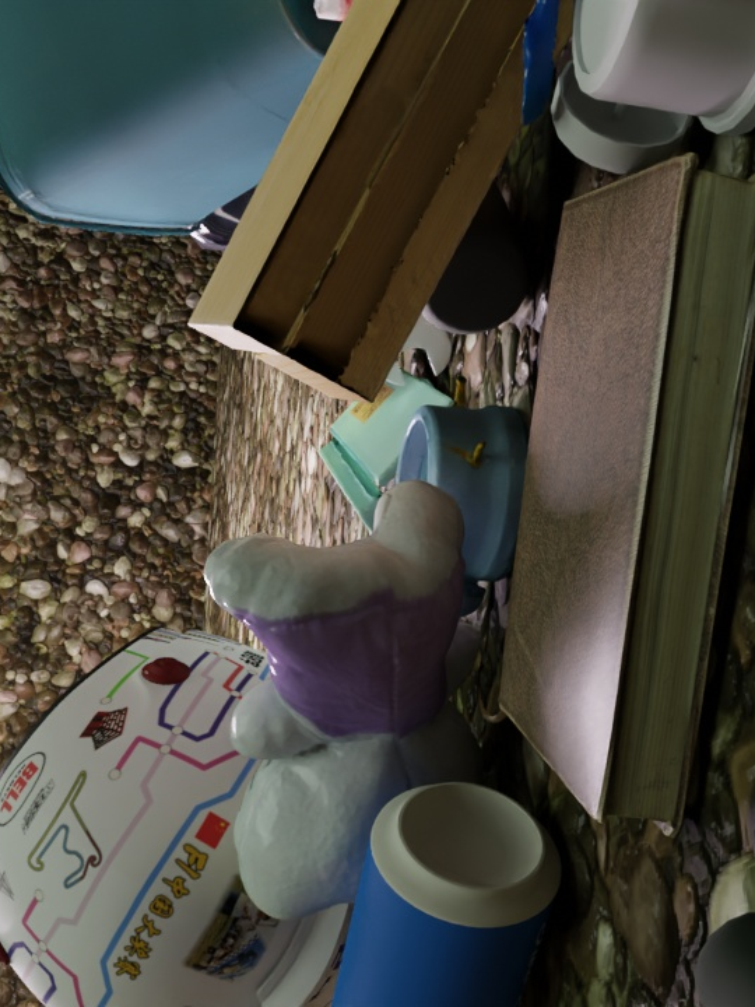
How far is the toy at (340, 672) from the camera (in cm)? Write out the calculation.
Edge pixels: (262, 535), (304, 916)
Actual span ≈ 17.5 cm
Apparent span = √((304 − 262)² + (916 − 535)²) = 383 px
Focal length ≈ 1280 px
Depth = focal length × actual span ÷ apparent span = 1280 × 17.5 ÷ 383 = 58.5 cm
